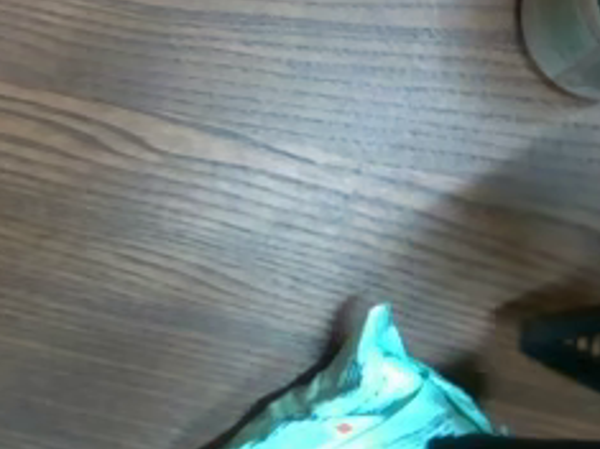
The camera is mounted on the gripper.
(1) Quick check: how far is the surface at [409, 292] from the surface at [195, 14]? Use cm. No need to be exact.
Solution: 14
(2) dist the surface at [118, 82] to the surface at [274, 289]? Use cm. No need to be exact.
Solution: 10
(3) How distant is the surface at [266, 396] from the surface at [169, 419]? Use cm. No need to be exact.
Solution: 4
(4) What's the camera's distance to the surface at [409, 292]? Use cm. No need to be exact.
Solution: 34
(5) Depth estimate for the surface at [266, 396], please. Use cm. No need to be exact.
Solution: 34
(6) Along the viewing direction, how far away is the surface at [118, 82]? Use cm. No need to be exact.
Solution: 32
